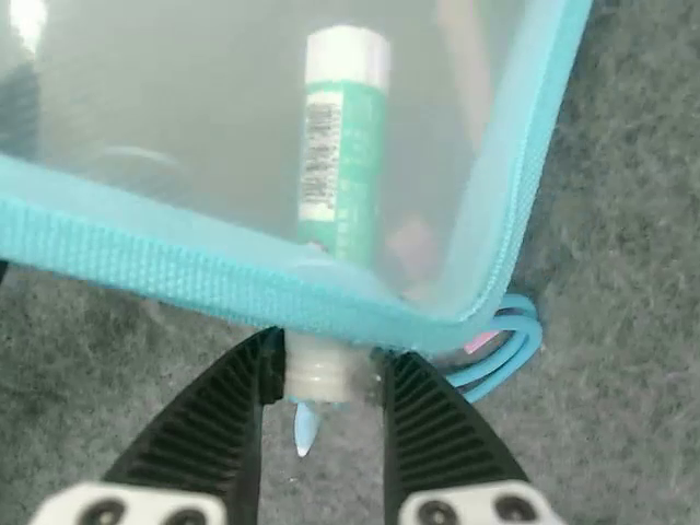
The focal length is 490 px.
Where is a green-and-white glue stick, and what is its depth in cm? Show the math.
Pixel: (341, 164)
Edges: (336, 257), (349, 25)
Size in pixels = √((349 − 336)² + (257 − 25)²) = 232 px
True size ≈ 6.0 cm
Distance = focal length × true size ÷ size in pixels = 490 × 6.0 ÷ 232 = 12.7 cm
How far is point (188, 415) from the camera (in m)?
0.09
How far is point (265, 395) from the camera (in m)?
0.11
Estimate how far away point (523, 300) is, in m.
0.20
